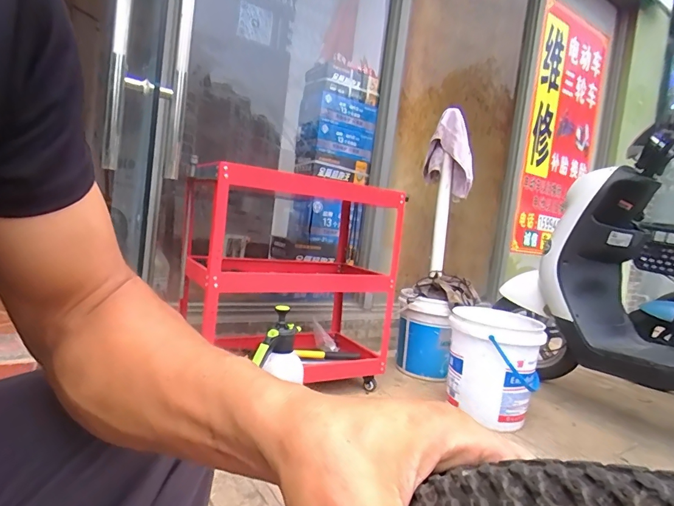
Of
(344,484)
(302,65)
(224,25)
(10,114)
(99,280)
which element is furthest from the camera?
(302,65)

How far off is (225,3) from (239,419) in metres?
1.592

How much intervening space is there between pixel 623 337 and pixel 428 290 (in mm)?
688

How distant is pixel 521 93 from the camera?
2092 millimetres

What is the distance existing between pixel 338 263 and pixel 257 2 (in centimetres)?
97.9

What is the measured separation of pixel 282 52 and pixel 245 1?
208 mm

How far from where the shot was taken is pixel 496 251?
2217mm

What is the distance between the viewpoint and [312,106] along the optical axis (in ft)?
5.524

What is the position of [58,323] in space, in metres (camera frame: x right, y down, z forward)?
(-0.181, 0.046, 0.273)

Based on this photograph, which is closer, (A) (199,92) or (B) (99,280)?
(B) (99,280)

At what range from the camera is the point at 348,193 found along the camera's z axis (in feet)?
4.289

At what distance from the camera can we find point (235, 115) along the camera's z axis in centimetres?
154.8

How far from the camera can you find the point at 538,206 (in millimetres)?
2469

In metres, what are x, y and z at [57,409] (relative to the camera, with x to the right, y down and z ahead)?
(-0.226, 0.126, 0.338)

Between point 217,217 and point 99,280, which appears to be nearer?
point 99,280

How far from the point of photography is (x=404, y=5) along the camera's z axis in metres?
1.690

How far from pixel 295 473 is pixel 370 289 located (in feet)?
4.260

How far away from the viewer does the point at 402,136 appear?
1.975 meters

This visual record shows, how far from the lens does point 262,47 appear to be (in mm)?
1528

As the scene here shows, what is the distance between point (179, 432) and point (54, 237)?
14.2 centimetres

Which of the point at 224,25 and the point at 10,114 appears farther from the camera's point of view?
the point at 224,25

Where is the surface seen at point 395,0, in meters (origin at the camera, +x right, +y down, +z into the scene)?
(0.237, -1.020, 1.694)

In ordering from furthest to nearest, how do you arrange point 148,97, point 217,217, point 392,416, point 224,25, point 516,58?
point 516,58, point 224,25, point 217,217, point 148,97, point 392,416
